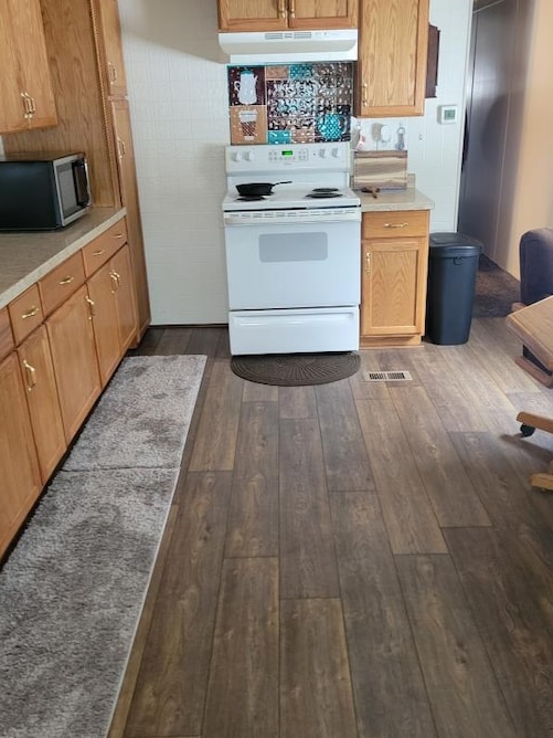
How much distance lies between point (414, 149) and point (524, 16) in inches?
77.9

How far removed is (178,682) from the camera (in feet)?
6.19

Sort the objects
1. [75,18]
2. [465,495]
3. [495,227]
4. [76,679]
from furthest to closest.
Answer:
[495,227] → [75,18] → [465,495] → [76,679]

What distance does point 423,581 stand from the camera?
224cm

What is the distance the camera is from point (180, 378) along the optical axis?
3.88 m

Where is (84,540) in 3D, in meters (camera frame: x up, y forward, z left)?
(-0.61, 2.49, 0.69)

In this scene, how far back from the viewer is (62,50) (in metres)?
3.68

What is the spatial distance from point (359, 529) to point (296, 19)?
2.82 m

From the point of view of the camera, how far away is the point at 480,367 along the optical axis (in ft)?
13.0

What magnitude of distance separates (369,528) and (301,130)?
273 cm

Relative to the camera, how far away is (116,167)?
3920mm

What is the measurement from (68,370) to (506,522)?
6.14ft

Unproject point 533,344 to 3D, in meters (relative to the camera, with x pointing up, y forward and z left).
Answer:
(0.08, 2.23, -0.82)

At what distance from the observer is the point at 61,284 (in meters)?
2.92

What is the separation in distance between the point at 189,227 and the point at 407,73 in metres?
1.62

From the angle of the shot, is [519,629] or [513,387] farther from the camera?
[513,387]

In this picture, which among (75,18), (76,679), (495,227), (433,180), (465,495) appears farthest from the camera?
(495,227)

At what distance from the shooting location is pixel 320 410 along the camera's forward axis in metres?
3.47

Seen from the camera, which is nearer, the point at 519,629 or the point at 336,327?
the point at 519,629

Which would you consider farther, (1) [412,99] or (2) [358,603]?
(1) [412,99]

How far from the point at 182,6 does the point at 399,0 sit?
125 cm

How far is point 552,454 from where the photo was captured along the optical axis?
2.99 meters

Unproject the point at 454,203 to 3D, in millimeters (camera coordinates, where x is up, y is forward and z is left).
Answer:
(1073, 4516, -1155)
